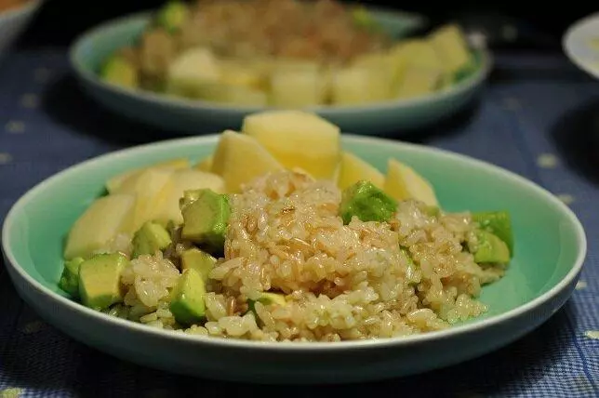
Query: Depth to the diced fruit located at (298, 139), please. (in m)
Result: 0.632 m
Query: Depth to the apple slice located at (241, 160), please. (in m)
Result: 0.609 m
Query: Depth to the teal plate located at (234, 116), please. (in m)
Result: 0.740 m
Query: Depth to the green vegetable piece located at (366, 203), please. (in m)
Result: 0.558 m
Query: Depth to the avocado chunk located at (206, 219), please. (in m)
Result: 0.547 m
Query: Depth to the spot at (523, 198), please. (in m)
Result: 0.631 m
